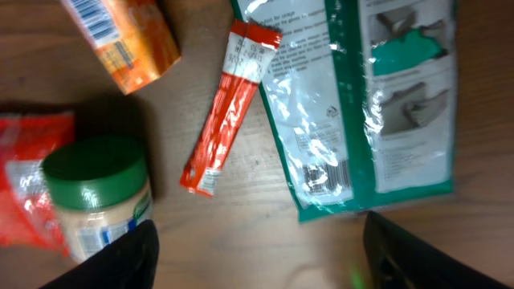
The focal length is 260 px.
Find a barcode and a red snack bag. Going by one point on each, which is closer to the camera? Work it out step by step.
Barcode: pixel (327, 177), depth ≈ 21.9 cm
Red snack bag: pixel (254, 41), depth ≈ 16.6 cm
Depths: 16.6 < 21.9
Closer: red snack bag
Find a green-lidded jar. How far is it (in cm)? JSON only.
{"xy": [95, 172], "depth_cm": 17.2}
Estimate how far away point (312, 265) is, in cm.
29.8
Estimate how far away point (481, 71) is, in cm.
18.9
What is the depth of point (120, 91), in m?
0.199
